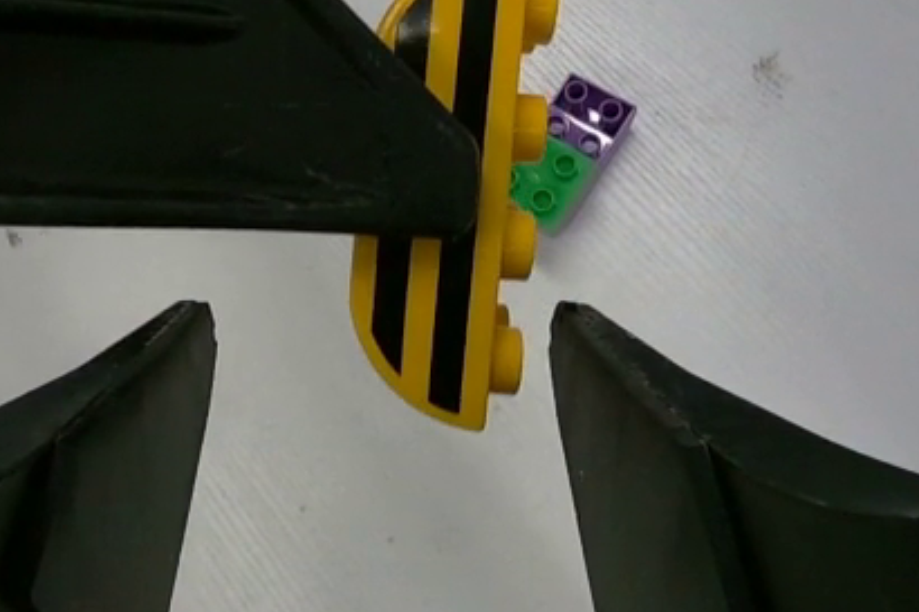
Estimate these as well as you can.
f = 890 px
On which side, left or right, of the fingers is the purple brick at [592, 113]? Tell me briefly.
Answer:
That's right.
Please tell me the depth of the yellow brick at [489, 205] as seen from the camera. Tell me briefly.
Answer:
Its depth is about 11.1 centimetres.
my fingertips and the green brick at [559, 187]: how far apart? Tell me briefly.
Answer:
The fingertips are 19.7 centimetres from the green brick at [559, 187].
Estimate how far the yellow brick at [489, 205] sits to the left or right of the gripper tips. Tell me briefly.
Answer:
Something like 1.4 centimetres right.
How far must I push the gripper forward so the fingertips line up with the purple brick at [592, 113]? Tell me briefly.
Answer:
17.9 centimetres more.
